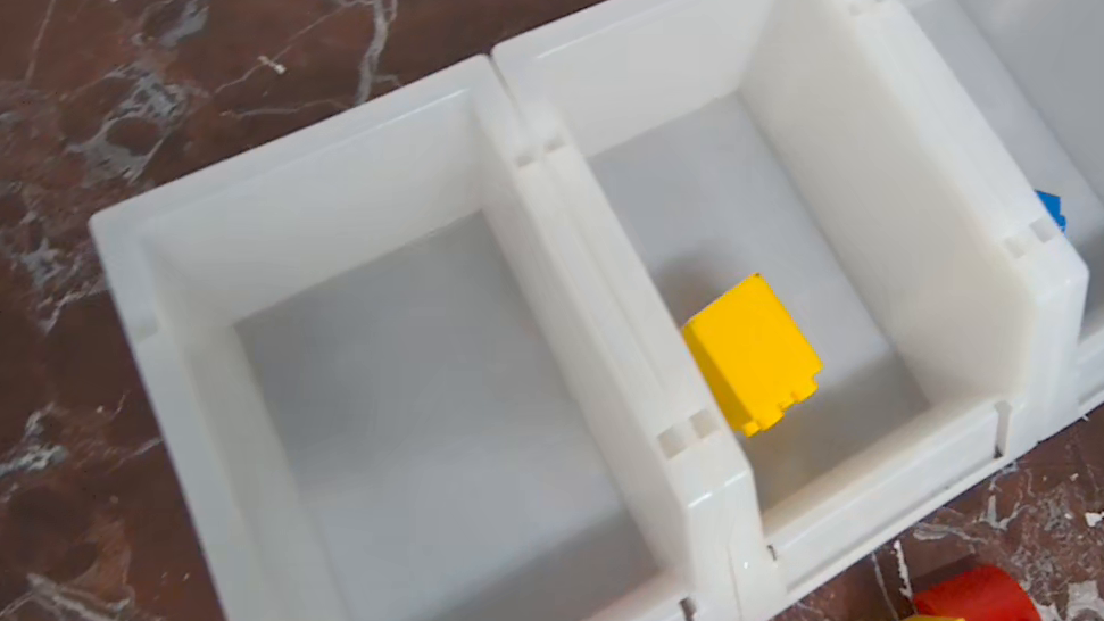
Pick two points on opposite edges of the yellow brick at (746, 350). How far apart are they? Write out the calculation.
Actual size ≈ 4.2 cm
Opposite edges: (713, 303), (788, 410)
Apparent size = √((788 - 713)² + (410 - 303)²) = 131 px
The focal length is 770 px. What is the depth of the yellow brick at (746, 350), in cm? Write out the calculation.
Distance = focal length × actual size / apparent size = 770 × 4.2 / 131 = 24.7 cm
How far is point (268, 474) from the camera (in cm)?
24.0
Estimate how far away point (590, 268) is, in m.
0.218
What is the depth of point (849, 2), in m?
0.254
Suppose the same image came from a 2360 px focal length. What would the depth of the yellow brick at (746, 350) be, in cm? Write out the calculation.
Distance = focal length × actual size / apparent size = 2360 × 4.2 / 131 = 75.7 cm
